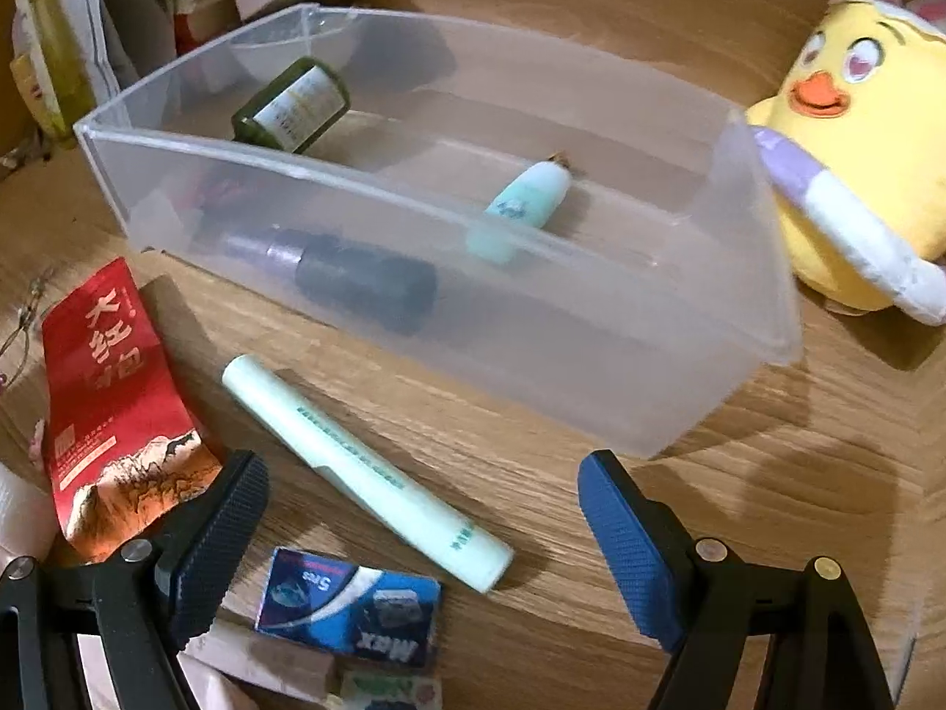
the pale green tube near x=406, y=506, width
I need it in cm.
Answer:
approximately 1.4 centimeters
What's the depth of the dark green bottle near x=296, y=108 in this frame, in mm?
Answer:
approximately 195 millimeters
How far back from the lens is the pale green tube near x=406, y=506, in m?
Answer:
approximately 0.116 meters
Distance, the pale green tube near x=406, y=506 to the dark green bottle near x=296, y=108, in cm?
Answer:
approximately 18.5 centimeters
